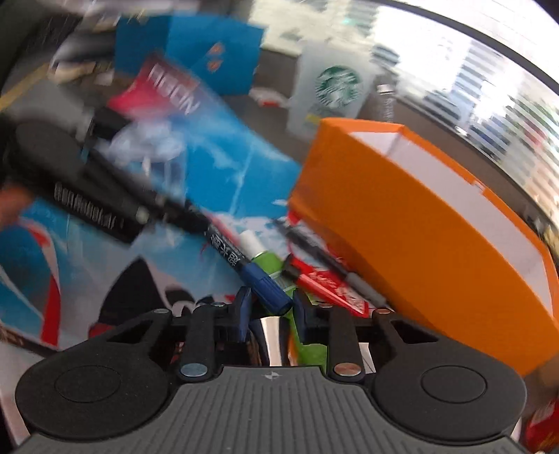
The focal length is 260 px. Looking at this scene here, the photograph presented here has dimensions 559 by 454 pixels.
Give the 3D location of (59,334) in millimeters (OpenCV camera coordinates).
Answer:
(-136, 66, 118)

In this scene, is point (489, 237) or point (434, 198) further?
point (489, 237)

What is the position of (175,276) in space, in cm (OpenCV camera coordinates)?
(-6.7, 3.2, 17.9)

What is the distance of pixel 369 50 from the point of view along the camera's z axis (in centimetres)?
107.0

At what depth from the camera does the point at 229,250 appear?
0.541 feet

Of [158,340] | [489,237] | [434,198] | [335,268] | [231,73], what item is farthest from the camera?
[231,73]

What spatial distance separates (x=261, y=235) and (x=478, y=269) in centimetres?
18.0

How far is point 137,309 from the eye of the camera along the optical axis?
0.152 m

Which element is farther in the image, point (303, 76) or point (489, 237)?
point (303, 76)

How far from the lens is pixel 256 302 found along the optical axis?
14.1cm

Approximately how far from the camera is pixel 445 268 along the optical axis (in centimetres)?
15.5

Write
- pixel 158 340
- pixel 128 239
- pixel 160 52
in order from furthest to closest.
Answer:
pixel 160 52
pixel 128 239
pixel 158 340

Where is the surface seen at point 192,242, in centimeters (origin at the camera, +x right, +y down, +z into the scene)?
(-6.2, 0.9, 20.6)

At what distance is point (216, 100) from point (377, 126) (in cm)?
27.4

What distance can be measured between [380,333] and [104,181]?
0.131 metres

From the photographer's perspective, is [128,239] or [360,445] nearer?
[360,445]

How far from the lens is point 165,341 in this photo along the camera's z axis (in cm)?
7.5

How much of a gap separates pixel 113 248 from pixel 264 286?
0.420ft

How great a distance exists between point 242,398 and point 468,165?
503mm

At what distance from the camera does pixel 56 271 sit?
0.147 metres

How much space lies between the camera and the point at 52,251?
0.515 feet

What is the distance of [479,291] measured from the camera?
0.136m

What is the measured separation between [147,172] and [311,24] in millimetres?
1058
